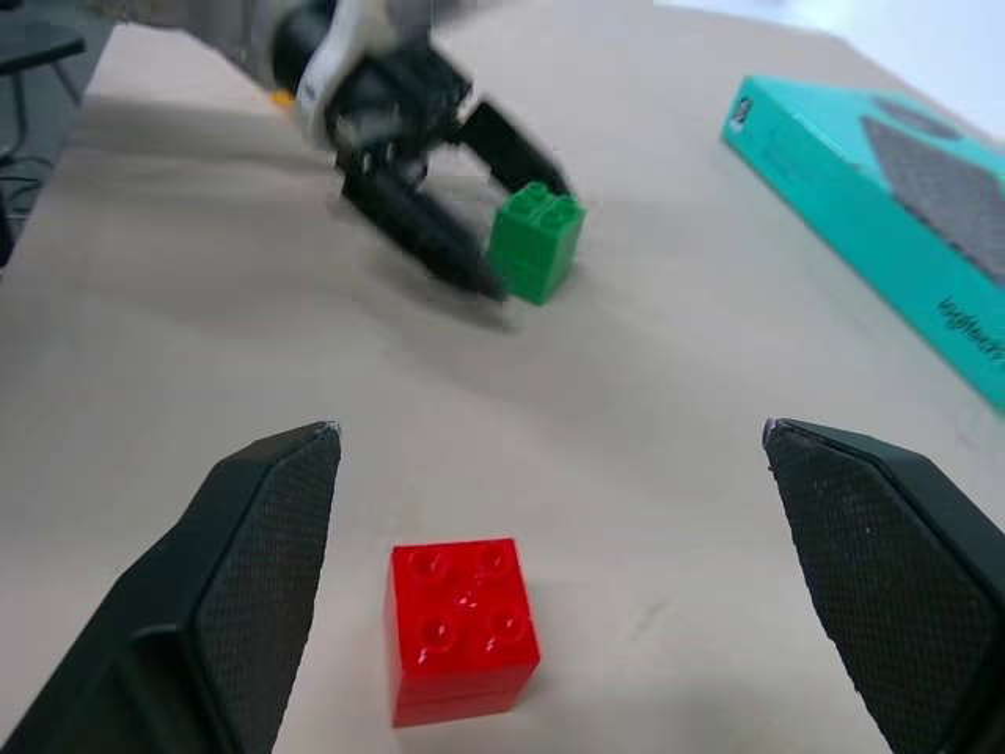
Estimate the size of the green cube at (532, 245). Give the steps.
Actual size ≈ 4.7 cm
Opposite edges: (518, 295), (548, 191)
Size in the image = √((548 − 518)² + (295 − 191)²) = 108 px
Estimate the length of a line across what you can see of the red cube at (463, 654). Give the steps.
Actual size ≈ 4.3 cm
Opposite edges: (455, 544), (468, 716)
Size in the image = √((468 − 455)² + (716 − 544)²) = 172 px
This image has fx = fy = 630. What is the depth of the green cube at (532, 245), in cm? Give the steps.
Distance from the camera = focal length × actual size / size in the image = 630 × 4.7 / 108 = 27.4 cm
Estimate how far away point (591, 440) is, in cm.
22.6
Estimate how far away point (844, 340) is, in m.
0.304
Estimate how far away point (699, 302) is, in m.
0.301
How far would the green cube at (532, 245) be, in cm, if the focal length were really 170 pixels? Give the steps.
Distance from the camera = focal length × actual size / size in the image = 170 × 4.7 / 108 = 7.4 cm
